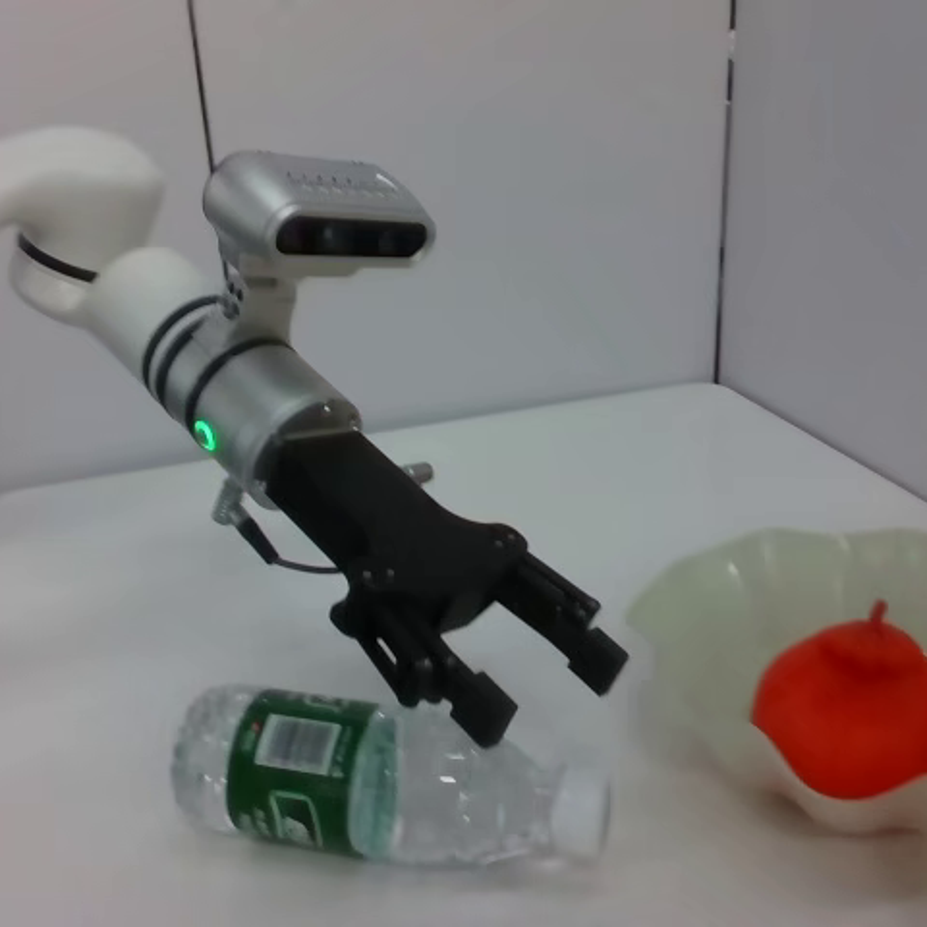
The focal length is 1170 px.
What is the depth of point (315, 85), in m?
0.831
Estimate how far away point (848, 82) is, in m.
0.769
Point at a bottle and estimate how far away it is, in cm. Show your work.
Position in the image: (367, 781)
Edges: (174, 751), (608, 818)
Size in pixels = sqrt((608 - 174)**2 + (818 - 751)**2) = 439 px
Real size ~ 18.0 cm
Depth = focal length * real size / size in pixels = 1170 * 18.0 / 439 = 48.0 cm
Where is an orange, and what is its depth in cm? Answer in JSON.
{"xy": [860, 703], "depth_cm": 47.5}
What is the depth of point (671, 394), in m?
0.982
